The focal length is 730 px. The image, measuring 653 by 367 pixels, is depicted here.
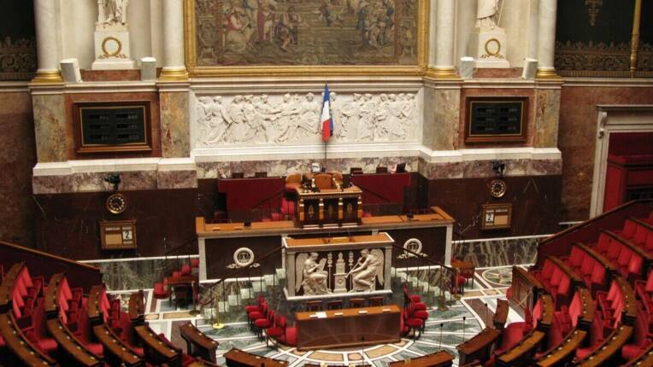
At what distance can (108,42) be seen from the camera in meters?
14.3

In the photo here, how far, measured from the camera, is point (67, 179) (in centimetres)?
1391

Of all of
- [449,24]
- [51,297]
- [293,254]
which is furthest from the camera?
[449,24]

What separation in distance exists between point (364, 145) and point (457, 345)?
18.7 feet

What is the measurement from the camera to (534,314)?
1149 cm

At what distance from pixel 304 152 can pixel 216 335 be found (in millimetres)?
5022

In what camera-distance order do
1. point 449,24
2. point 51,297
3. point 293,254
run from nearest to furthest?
point 51,297 < point 293,254 < point 449,24

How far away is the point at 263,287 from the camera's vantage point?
13492 mm

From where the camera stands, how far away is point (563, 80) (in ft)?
52.6

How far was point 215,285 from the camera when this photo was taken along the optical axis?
43.1 ft

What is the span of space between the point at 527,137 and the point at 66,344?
1065 cm

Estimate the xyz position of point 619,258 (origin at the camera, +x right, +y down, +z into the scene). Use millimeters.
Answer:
(5063, 1293, 12680)

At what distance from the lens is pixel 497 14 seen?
15656 millimetres

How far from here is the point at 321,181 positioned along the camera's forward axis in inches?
567

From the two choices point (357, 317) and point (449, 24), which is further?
point (449, 24)

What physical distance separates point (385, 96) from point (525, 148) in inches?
127

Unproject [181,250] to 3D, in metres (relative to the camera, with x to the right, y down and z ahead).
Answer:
(-2.91, 1.35, 14.70)

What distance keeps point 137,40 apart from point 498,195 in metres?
8.20

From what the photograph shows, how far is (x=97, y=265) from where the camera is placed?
558 inches

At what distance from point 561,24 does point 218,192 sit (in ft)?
27.3

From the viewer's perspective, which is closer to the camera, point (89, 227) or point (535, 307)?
point (535, 307)

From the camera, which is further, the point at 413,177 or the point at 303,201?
the point at 413,177

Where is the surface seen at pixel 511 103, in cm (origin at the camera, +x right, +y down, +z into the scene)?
(396, -171, 1570)
